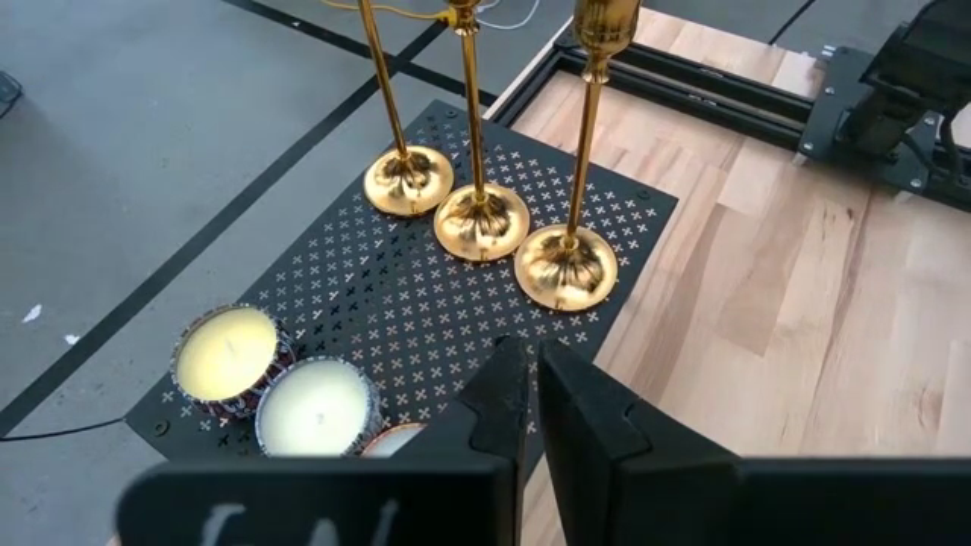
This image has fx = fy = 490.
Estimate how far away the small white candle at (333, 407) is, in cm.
26.0
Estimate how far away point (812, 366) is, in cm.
43.2
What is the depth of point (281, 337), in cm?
27.1
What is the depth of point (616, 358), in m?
0.44
